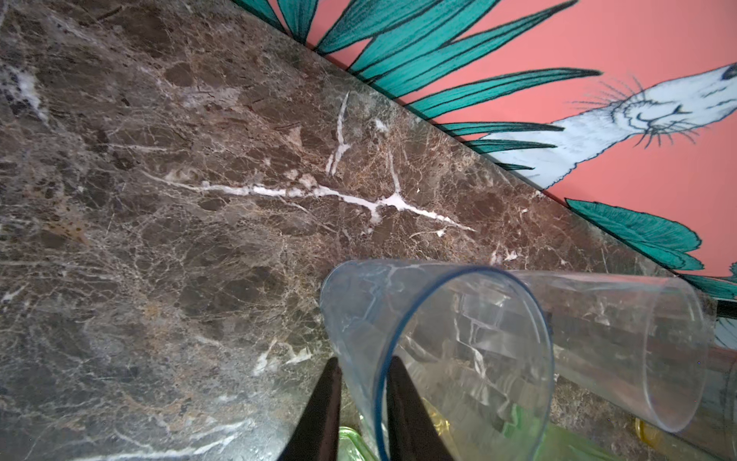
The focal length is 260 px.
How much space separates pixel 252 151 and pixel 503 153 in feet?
0.889

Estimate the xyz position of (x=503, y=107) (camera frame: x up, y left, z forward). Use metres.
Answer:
(0.099, -0.131, 0.238)

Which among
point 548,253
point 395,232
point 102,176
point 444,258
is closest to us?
point 102,176

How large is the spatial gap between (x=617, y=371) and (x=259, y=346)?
0.766ft

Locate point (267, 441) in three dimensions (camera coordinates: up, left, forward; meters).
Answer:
(-0.155, 0.070, 0.196)

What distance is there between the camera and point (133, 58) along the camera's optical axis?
0.174 m

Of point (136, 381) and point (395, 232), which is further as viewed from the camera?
point (395, 232)

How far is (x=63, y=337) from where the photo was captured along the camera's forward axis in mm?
156

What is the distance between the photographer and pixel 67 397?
0.155 meters

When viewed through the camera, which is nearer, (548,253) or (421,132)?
(421,132)

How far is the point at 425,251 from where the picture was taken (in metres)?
0.256

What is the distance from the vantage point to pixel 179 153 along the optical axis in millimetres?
181

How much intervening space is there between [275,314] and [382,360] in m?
0.142

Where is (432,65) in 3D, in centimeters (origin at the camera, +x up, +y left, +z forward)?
(12.2, -6.0, 21.5)

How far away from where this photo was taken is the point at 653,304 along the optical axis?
14.8cm

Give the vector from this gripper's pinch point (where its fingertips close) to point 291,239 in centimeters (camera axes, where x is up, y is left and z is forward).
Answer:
(3.8, 5.5, 11.4)

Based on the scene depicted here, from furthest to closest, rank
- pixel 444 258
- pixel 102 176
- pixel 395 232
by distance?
pixel 444 258 > pixel 395 232 > pixel 102 176

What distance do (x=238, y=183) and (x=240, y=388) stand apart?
142mm

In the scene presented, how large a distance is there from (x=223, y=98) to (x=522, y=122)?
0.862 feet

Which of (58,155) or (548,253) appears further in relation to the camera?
(548,253)

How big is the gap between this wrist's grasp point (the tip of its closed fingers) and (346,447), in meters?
0.176

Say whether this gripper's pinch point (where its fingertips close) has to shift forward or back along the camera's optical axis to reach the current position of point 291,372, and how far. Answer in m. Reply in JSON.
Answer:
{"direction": "forward", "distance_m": 0.110}

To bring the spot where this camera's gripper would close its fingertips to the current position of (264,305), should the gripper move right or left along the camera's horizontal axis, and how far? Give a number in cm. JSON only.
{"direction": "left", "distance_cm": 7.3}

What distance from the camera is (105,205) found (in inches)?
6.50

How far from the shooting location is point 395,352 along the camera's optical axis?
154mm

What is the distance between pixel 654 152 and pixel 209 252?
0.391m

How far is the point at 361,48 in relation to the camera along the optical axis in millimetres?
220
